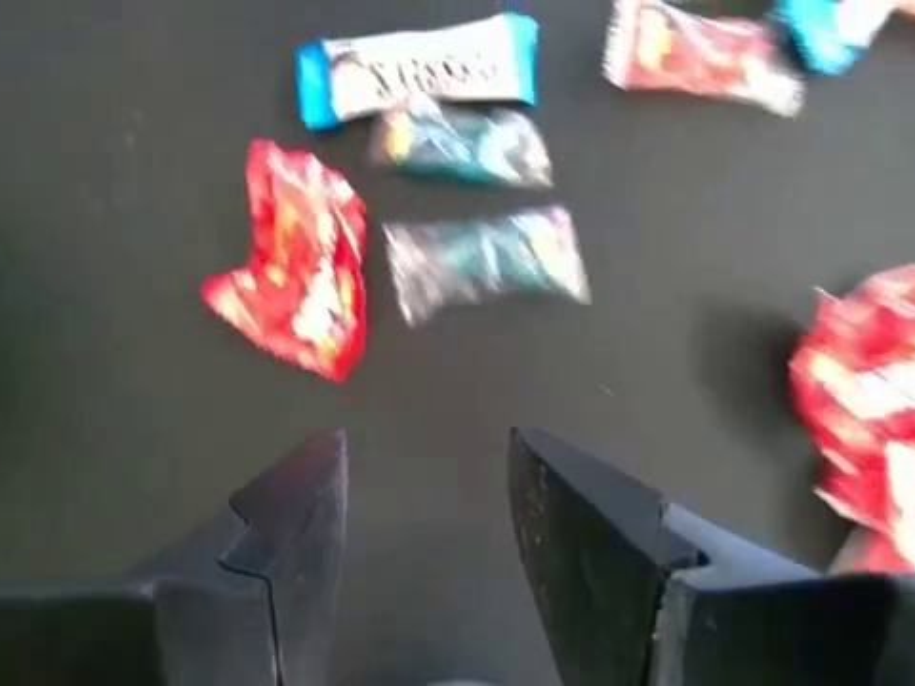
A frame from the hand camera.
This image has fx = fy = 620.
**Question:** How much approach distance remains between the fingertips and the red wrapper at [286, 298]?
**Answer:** about 13.7 centimeters

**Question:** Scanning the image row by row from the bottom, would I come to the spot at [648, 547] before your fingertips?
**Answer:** yes

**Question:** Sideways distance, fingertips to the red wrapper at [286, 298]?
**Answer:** left: 4.7 centimeters

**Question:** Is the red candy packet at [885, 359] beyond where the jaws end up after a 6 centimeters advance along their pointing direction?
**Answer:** yes

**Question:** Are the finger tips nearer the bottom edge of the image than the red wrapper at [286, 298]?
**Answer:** yes

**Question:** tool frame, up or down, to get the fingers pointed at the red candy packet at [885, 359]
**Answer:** down

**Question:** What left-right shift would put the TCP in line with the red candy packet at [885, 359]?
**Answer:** right: 17.5 centimeters

